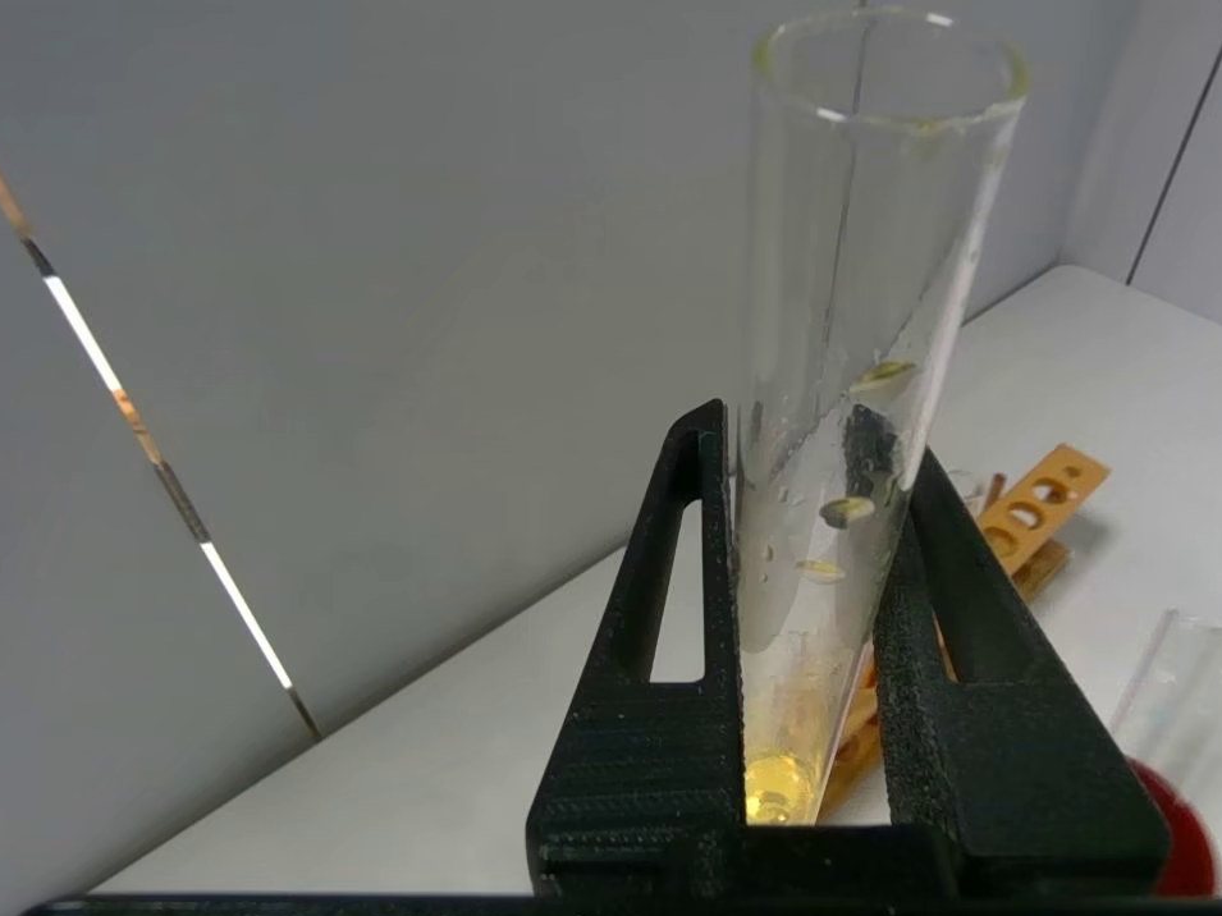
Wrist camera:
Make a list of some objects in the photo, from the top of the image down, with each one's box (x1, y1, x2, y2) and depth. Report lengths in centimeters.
1. wooden test tube rack: [820, 444, 1109, 816]; 46.6 cm
2. red round object: [1127, 759, 1219, 897]; 33.3 cm

